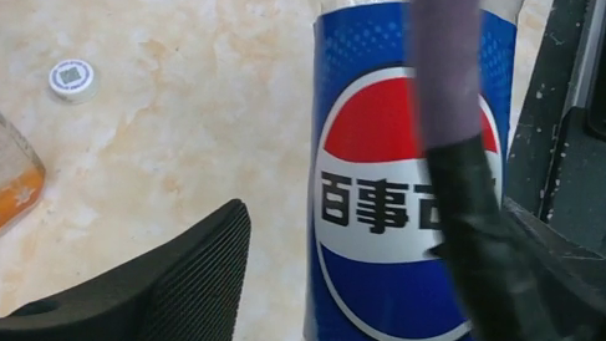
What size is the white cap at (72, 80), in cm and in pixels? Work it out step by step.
Real span ~ 2.9 cm
Edges: (51, 88), (94, 73)
Span in the image = sqrt((94 - 51)**2 + (88 - 73)**2) = 46 px
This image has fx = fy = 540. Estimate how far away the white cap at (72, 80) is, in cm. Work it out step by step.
Distance = focal length * real span / span in the image = 540 * 2.9 / 46 = 34.0 cm
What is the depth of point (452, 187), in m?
0.093
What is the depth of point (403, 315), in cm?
9.5
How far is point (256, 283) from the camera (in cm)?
33.5
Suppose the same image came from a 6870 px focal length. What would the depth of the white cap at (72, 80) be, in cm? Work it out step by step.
Distance = focal length * real span / span in the image = 6870 * 2.9 / 46 = 433.1 cm
